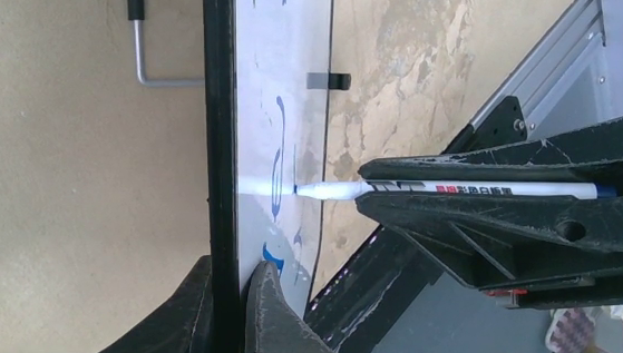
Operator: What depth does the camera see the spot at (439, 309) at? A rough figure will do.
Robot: I'd say 23 in.
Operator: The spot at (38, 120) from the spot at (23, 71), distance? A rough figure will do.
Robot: ~1 in
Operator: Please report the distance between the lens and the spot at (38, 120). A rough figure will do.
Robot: Estimated at 11 in.
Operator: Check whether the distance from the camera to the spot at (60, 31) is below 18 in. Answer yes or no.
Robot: Yes.
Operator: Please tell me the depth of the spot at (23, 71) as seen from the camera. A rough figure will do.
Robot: Around 10 in.
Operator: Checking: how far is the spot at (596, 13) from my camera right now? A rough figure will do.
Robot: Close to 26 in.
